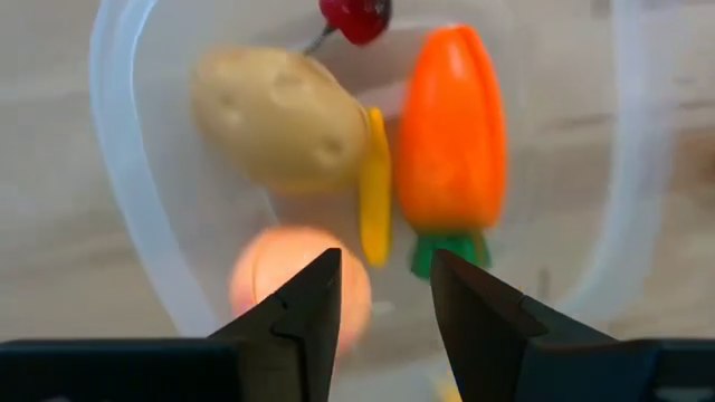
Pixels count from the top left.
Edge to edge, the tan potato seen at [276, 112] spans 1.5 inches.
The maximum extent of the tan potato seen at [276, 112] is roughly 2.2 inches.
The 3D distance between the red cherry seen at [359, 17] and the tan potato seen at [276, 112] comes to 1.7 inches.
